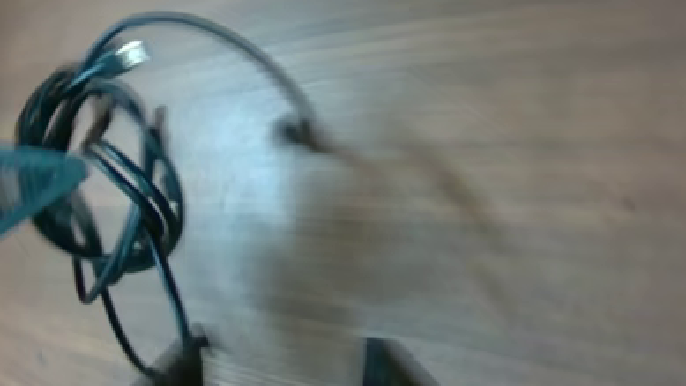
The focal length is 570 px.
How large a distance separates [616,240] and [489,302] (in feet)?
0.279

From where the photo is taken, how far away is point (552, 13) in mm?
390

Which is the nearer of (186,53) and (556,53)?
(556,53)

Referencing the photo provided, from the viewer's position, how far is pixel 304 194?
465 millimetres

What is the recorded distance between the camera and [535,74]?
15.40 inches

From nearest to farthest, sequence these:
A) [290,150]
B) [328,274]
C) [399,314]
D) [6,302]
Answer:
[399,314] < [328,274] < [290,150] < [6,302]

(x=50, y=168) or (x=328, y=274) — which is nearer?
(x=50, y=168)

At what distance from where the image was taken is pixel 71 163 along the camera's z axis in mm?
355

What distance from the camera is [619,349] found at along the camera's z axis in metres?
0.349

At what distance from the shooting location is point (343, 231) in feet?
1.457

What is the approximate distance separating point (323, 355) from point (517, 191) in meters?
0.185

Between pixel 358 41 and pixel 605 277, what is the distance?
9.69 inches

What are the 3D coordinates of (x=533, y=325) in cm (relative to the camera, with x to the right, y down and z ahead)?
(11.7, 8.1, 37.2)

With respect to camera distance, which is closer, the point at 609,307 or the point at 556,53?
the point at 609,307

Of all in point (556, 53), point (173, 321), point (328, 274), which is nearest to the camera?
point (556, 53)

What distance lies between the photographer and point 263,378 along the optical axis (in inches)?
18.14

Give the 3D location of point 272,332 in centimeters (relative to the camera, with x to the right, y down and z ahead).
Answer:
(-5.7, 11.1, 46.2)

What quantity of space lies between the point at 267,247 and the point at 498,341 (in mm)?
193

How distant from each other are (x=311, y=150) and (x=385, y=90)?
0.254 ft

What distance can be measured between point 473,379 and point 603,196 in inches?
5.58

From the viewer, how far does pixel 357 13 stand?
464 mm

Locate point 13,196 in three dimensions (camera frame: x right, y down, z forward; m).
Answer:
(-0.202, 0.003, 0.333)

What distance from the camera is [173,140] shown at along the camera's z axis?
54.5cm
